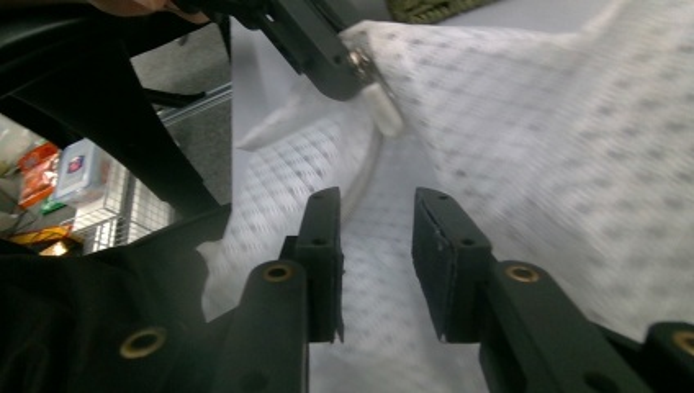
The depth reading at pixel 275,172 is 18 centimetres.
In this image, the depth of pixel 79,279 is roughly 26 centimetres.
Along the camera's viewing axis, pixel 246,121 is 22 centimetres out.
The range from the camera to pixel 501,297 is 6 centimetres.
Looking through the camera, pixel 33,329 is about 23 centimetres away.
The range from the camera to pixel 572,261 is 12 centimetres.
